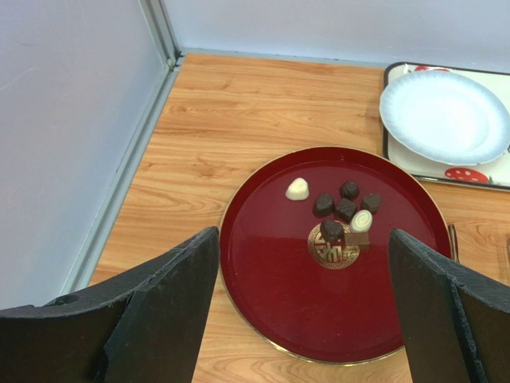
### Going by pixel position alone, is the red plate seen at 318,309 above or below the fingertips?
Below

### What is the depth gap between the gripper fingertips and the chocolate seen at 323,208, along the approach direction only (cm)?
21.2 cm

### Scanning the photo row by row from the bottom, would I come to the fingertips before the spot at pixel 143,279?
No

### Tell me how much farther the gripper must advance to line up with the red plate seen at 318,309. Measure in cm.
8.2 cm

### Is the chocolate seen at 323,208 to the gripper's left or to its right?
Right

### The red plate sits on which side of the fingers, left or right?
Right

